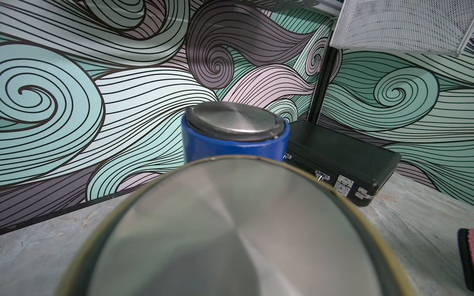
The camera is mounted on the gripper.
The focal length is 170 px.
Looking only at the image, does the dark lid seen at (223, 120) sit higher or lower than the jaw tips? Higher.
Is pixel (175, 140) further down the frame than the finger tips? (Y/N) N.
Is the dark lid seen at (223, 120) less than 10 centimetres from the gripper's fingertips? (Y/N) Y.
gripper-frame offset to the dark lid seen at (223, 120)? Left: 0.6 centimetres, up: 6.2 centimetres and forward: 2.2 centimetres.
